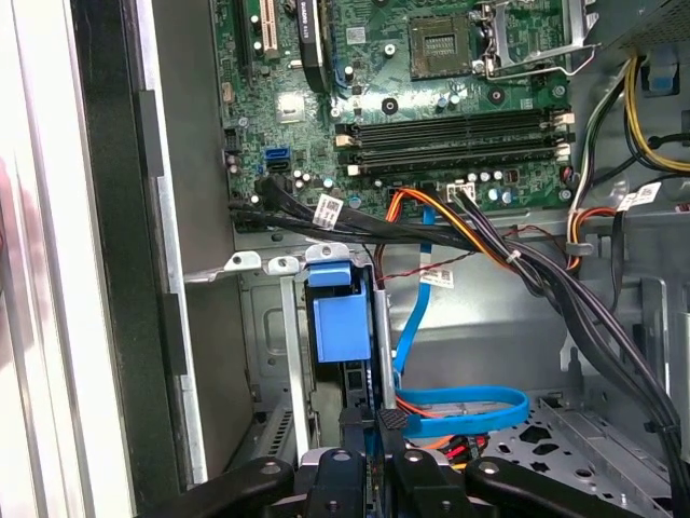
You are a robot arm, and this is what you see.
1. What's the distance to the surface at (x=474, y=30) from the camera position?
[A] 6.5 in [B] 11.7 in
B
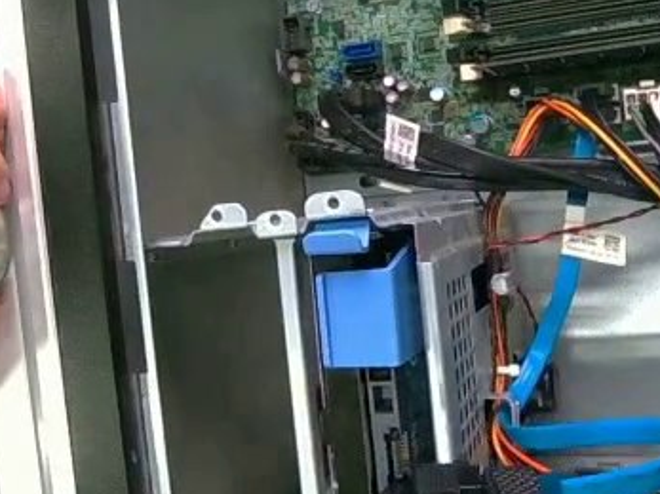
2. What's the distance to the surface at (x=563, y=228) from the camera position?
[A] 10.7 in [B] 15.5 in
A
